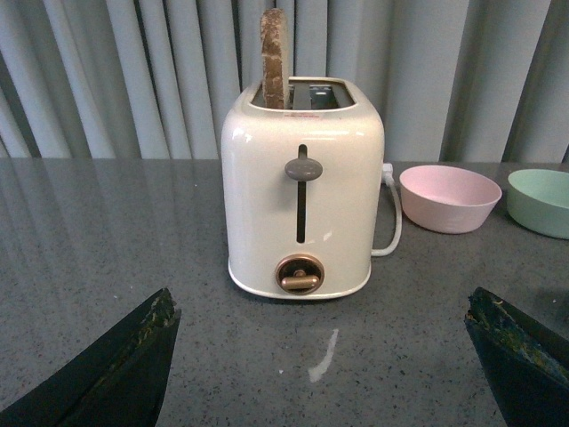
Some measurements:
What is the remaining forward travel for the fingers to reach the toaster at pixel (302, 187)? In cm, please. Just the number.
15.1
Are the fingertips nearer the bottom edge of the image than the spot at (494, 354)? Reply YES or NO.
NO
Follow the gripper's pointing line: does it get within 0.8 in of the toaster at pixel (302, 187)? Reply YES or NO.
NO
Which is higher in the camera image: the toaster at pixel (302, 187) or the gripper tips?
the toaster at pixel (302, 187)
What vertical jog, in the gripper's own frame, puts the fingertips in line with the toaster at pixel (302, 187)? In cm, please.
3.7 down
